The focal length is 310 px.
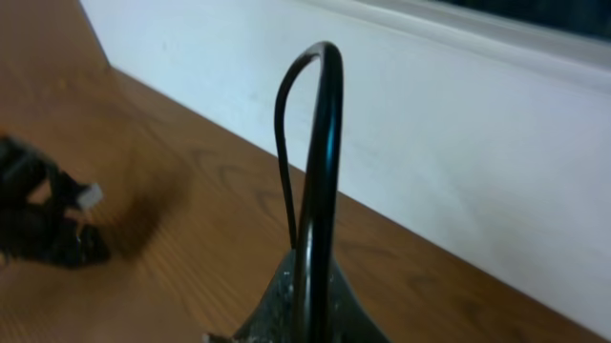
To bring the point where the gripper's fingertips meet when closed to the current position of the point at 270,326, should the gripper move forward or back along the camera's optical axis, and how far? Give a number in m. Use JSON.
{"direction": "back", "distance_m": 0.037}

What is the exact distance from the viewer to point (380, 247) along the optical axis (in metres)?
0.57

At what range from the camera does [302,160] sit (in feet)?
2.17

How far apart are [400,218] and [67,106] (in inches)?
36.78

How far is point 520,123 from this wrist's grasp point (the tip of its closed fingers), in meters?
0.38

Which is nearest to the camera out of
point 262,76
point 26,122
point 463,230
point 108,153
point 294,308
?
point 294,308

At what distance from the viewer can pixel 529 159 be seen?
382 millimetres

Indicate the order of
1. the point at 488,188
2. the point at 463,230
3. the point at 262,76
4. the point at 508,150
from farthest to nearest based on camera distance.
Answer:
the point at 262,76 → the point at 463,230 → the point at 488,188 → the point at 508,150

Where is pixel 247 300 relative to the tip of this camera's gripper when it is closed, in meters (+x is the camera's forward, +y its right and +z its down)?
(0.413, -0.090, 0.180)

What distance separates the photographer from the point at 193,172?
69.5 cm

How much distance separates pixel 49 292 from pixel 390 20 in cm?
67.7

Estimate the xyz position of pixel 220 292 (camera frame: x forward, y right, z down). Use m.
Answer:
(0.517, -0.138, 0.205)

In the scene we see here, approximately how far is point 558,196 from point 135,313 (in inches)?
24.90

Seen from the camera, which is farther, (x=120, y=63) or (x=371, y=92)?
(x=120, y=63)

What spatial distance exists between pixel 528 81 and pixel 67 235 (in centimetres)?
63.2

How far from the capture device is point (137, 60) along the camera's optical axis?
86.4 centimetres

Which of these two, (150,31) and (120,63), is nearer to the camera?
(150,31)

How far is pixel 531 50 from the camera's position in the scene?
12.68 inches

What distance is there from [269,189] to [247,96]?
0.20m

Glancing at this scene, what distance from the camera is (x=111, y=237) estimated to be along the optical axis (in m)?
0.58

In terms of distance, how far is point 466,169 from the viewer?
17.41 inches

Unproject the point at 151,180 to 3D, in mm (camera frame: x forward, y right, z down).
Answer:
(680, -333, 23)

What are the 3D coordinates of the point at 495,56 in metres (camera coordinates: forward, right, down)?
(0.341, 0.213, -0.126)

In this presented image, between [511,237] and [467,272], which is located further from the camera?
[467,272]

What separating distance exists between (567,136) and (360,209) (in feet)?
1.18

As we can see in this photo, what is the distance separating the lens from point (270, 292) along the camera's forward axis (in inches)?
2.79

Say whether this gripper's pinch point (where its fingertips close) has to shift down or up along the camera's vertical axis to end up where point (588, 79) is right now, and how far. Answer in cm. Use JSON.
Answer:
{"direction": "up", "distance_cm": 12.6}
